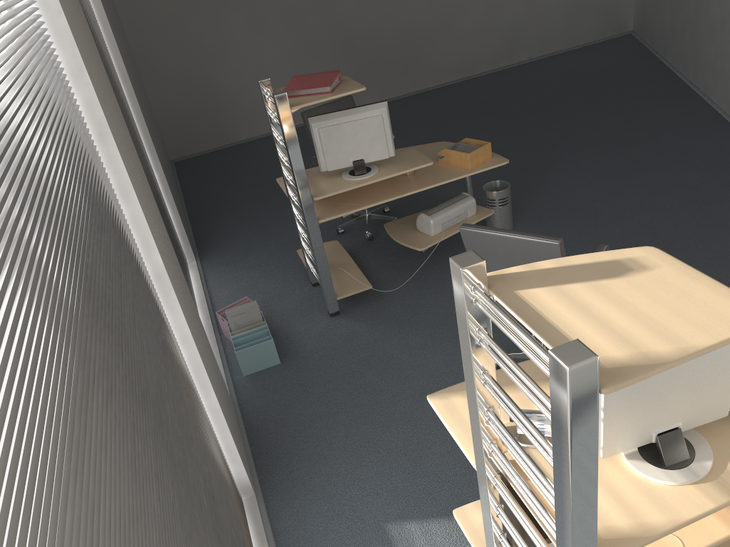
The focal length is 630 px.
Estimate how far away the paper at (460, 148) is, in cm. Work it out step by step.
Edge pixels: (445, 148), (479, 146)
True size ~ 23.7 cm
Size in the image = sqrt((479 - 445)**2 + (148 - 146)**2) = 34 px
Distance from the camera = focal length * true size / size in the image = 630 * 23.7 / 34 = 439.1 cm
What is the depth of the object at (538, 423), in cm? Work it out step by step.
Edge pixels: (532, 410), (532, 447)
True size ~ 11.6 cm
Size in the image = 447 - 410 = 37 px
Distance from the camera = focal length * true size / size in the image = 630 * 11.6 / 37 = 197.5 cm
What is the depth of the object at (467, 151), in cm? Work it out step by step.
Edge pixels: (442, 149), (490, 158)
True size ~ 34.3 cm
Size in the image = sqrt((490 - 442)**2 + (158 - 149)**2) = 49 px
Distance from the camera = focal length * true size / size in the image = 630 * 34.3 / 49 = 441.0 cm
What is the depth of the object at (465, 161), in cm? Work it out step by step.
Edge pixels: (438, 160), (490, 159)
True size ~ 36.8 cm
Size in the image = sqrt((490 - 438)**2 + (160 - 159)**2) = 52 px
Distance from the camera = focal length * true size / size in the image = 630 * 36.8 / 52 = 445.8 cm
